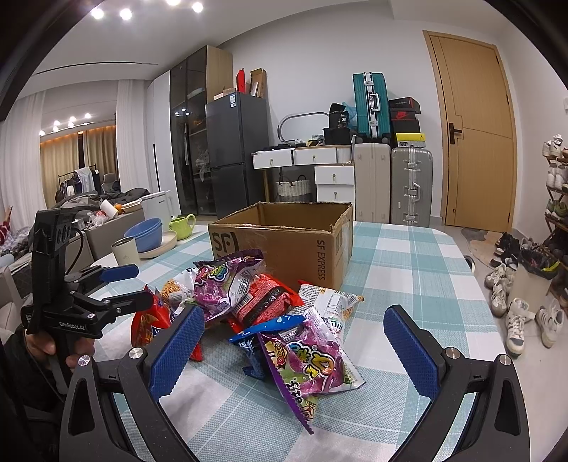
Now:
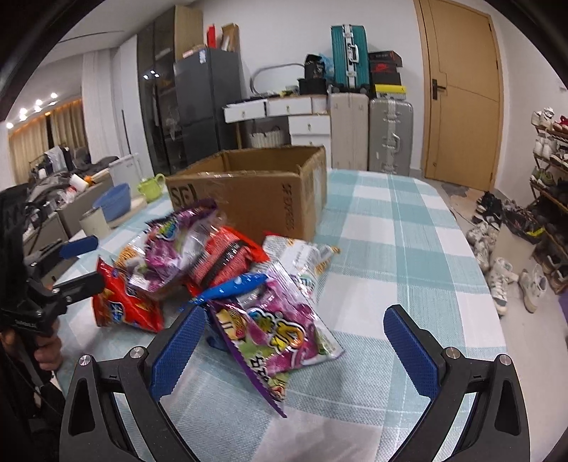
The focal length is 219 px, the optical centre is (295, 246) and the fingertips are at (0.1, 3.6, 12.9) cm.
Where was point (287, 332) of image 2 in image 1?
[320, 362]
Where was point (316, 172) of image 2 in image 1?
[345, 228]
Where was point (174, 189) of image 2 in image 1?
[216, 234]
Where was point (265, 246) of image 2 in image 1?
[301, 293]
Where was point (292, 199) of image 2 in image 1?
[325, 253]
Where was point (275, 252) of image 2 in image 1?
[309, 298]
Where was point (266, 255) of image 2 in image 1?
[301, 300]
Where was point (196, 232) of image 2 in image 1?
[242, 277]
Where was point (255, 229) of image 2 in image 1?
[290, 278]
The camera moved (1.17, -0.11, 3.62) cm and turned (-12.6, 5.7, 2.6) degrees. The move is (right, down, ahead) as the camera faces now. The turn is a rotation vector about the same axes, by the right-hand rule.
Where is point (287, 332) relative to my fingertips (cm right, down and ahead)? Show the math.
Match in image 1: (320, 362)
Lens distortion: too large to triangulate
Estimated depth: about 13.0 cm
Right of the camera: about -0.5 cm
Down from the camera: about 5.4 cm
Offset = (right, down, depth) - fingertips = (-0.5, 5.4, 13.0) - (0.1, 3.6, 12.9) = (-0.6, 1.8, 0.1) cm
Is that point where the fingertips would close? maybe
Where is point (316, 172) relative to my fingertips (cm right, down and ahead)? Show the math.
Match in image 1: (345, 228)
Lens distortion: small
Without the rotation = (345, 228) rotated by (12.6, -5.7, -2.6) degrees = (322, 177)
Shift in x = 322 - 316 = 6 px, too small to triangulate
Estimated depth: about 26.1 cm
Right of the camera: about 2.7 cm
Down from the camera: about -9.2 cm
Offset = (right, down, depth) - fingertips = (2.7, -9.2, 26.1) - (0.1, 3.6, 12.9) = (2.6, -12.8, 13.2) cm
Is that point where the fingertips would close? no
